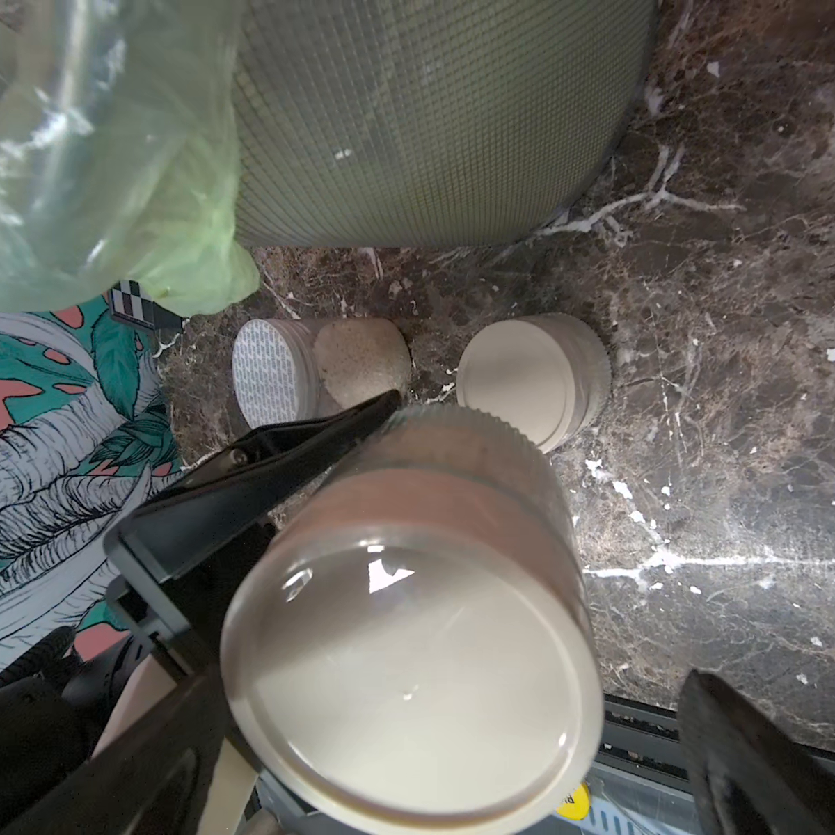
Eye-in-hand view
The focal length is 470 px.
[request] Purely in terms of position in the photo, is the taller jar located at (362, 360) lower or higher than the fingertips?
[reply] higher
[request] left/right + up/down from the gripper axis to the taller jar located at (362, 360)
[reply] 0.070 m left / 0.032 m down
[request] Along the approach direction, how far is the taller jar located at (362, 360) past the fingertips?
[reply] about 0.290 m
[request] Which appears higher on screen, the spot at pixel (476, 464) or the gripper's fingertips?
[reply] the spot at pixel (476, 464)
